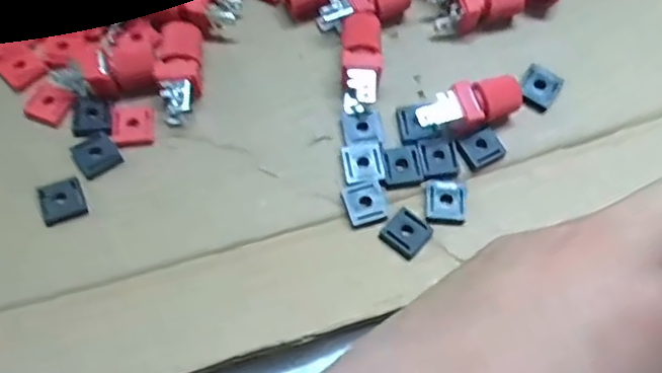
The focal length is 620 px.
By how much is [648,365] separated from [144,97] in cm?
17.0

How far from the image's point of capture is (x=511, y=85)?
0.686 ft

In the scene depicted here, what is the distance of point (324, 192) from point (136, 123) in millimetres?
68

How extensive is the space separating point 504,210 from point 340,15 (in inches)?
3.44

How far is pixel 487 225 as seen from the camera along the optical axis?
0.659 ft

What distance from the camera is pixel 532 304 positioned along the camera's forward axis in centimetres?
13.8

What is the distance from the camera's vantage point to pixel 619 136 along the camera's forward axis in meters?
0.211

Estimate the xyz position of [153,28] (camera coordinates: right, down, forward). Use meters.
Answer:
(-0.064, -0.057, 0.225)

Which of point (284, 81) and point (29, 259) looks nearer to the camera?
point (29, 259)

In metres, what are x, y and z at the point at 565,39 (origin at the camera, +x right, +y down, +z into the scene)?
(0.088, -0.055, 0.233)

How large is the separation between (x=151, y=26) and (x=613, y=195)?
0.168 metres

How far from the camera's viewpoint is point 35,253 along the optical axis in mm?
187

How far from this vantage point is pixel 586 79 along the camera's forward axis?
0.751ft

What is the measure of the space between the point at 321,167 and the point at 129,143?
0.213ft

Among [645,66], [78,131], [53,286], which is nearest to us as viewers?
[53,286]

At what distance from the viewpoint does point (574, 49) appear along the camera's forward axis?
233 millimetres

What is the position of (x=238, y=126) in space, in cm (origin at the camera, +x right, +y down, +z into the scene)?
(-3.2, -2.1, 21.6)

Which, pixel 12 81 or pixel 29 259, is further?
pixel 12 81

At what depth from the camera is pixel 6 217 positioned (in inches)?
7.54

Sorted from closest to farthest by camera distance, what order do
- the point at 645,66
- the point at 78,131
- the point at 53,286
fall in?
the point at 53,286, the point at 78,131, the point at 645,66

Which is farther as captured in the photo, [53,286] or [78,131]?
[78,131]

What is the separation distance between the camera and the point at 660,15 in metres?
0.237
